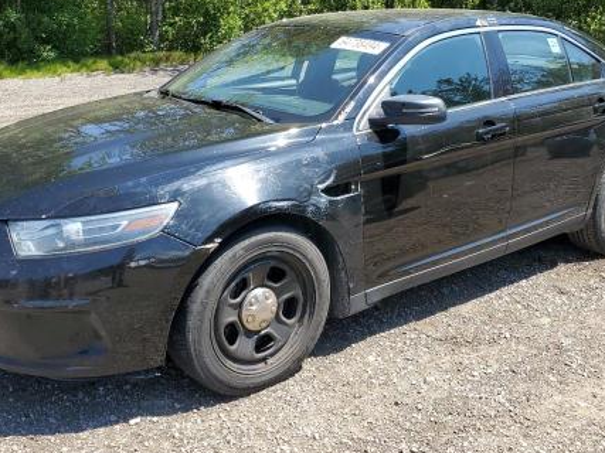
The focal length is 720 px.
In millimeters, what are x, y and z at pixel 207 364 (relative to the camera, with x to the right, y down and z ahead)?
(-404, 587, 3115)

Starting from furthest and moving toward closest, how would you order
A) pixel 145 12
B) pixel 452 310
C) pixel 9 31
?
pixel 145 12 → pixel 9 31 → pixel 452 310

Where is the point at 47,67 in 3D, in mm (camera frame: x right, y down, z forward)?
(-5291, -3312, 14985)

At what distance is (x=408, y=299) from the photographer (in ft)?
14.2

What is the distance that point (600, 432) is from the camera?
3135mm

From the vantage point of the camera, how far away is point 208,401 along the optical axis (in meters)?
3.26

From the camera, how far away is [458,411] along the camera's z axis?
3.25 metres

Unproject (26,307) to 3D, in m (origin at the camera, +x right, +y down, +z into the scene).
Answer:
(-1.06, 0.31, 2.81)

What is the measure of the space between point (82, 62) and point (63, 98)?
14.7ft

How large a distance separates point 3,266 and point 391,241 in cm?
180

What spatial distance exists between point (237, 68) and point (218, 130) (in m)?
0.94

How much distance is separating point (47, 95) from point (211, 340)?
9.84 metres

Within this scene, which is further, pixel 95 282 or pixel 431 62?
pixel 431 62

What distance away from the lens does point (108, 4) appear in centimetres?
1696

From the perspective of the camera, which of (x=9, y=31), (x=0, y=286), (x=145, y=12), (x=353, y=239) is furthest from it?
(x=145, y=12)

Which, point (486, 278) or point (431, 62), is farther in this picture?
point (486, 278)

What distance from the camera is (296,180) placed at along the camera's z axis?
127 inches

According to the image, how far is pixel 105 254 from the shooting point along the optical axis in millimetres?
2834

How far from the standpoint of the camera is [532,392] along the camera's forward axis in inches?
134

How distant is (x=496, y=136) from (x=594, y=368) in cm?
132

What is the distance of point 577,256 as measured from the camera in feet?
16.6

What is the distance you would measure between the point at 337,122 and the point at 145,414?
5.20ft

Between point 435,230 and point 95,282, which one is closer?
point 95,282
